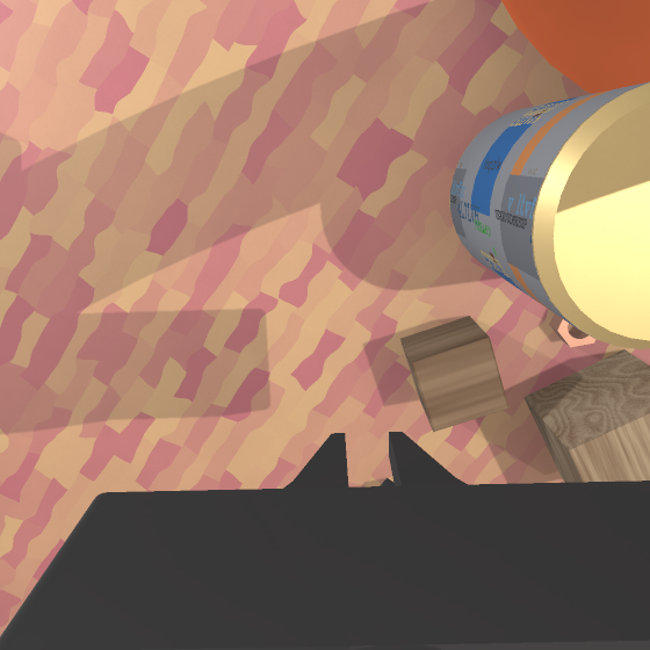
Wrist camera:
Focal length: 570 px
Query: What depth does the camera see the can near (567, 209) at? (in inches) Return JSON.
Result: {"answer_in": 5.9}
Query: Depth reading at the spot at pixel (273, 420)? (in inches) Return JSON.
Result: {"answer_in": 11.3}
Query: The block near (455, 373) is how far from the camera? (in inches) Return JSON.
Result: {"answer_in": 9.6}
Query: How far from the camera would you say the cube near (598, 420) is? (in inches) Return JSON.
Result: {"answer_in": 9.5}
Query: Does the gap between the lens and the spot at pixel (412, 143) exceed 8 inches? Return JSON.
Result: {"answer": true}
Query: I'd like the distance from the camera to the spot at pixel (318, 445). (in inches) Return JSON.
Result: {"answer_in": 11.5}
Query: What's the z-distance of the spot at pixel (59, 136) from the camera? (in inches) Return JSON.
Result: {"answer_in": 9.7}
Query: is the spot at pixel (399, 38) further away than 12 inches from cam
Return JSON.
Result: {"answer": false}
